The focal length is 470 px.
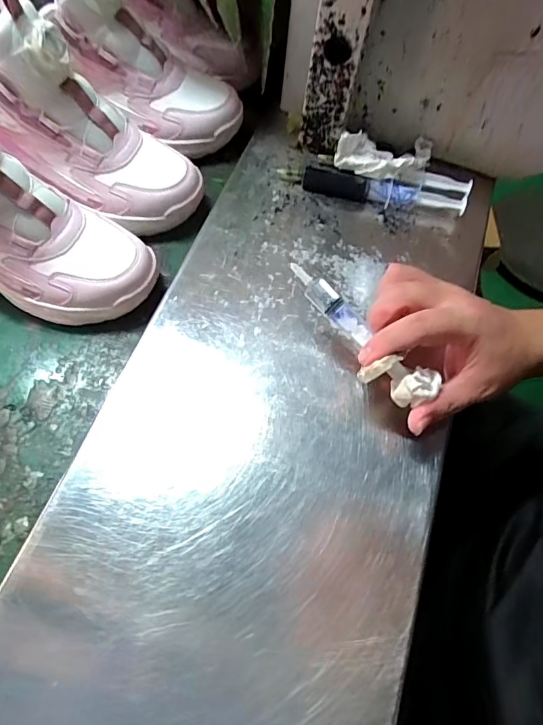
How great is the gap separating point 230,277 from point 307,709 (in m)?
0.294

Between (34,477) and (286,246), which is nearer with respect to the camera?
(34,477)

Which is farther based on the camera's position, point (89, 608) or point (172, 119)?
point (172, 119)

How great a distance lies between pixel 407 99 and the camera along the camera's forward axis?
0.421 m

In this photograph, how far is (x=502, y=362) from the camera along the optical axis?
0.309 metres

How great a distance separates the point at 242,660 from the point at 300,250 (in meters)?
0.300

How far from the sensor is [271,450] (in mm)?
321

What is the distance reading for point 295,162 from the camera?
44.9cm

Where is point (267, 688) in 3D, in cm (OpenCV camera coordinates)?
(-0.2, 18.2, 26.2)

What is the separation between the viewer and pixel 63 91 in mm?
363

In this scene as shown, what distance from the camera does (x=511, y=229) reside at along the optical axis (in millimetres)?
1271

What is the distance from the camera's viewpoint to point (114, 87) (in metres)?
0.432

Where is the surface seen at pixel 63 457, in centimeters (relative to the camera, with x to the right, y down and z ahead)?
(-15.1, 6.9, 34.0)

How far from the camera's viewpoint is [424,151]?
430 millimetres

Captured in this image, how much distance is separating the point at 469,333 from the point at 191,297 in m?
0.205

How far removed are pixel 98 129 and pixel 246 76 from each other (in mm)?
189

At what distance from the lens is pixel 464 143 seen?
437 millimetres

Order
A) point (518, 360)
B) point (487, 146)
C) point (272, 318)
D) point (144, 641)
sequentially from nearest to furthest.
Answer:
point (144, 641) → point (518, 360) → point (272, 318) → point (487, 146)

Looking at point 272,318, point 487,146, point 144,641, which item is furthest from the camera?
point 487,146

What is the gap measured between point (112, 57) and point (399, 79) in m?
0.253

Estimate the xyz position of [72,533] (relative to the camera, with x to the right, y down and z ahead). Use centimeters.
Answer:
(-12.2, 10.5, 28.9)

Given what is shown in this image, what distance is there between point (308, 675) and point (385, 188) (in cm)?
37.7

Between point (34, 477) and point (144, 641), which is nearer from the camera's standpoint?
point (144, 641)
